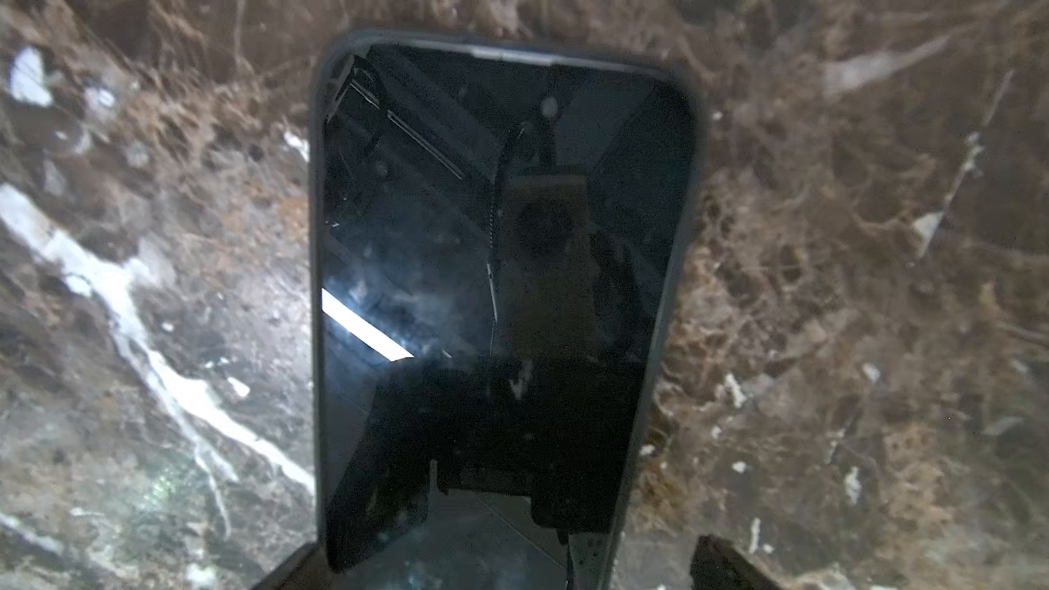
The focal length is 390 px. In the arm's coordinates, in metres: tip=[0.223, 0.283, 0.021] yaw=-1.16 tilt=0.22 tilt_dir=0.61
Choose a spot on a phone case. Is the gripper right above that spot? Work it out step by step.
Phone case: pixel (674, 286)
Where the gripper would land: (510, 532)
Error right in the image ≈ 0.038 m
Error up in the image ≈ 0.061 m
Image right, in the arm's axes = (cos(yaw), sin(yaw)) = (cos(-1.16), sin(-1.16)) = (0.399, -0.917)
Image up, in the arm's axes = (-sin(yaw), cos(yaw)) = (0.917, 0.399)
Move = error right · image right + error up · image up = 0.038 · (0.399, -0.917) + 0.061 · (0.917, 0.399) = (0.071, -0.011) m
Goal = tip + move = (0.223, 0.283) + (0.071, -0.011) = (0.294, 0.272) m
Length of the move = √(0.071² + (-0.011)²) = 0.072 m
Lined up (within 0.02 m)? 0.072 ≥ 0.02, so no
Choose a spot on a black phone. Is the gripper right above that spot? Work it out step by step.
Black phone: pixel (499, 299)
Where the gripper would land: (510, 532)
Error right in the image ≈ -0.002 m
Error up in the image ≈ 0.059 m
Image right, in the arm's axes = (cos(yaw), sin(yaw)) = (cos(-1.16), sin(-1.16)) = (0.399, -0.917)
Image up, in the arm's axes = (-sin(yaw), cos(yaw)) = (0.917, 0.399)
Move = error right · image right + error up · image up = -0.002 · (0.399, -0.917) + 0.059 · (0.917, 0.399) = (0.053, 0.025) m
Goal = tip + move = (0.223, 0.283) + (0.053, 0.025) = (0.276, 0.308) m
Length of the move = √(0.053² + 0.025²) = 0.059 m
Lined up (within 0.02 m)? 0.059 ≥ 0.02, so no
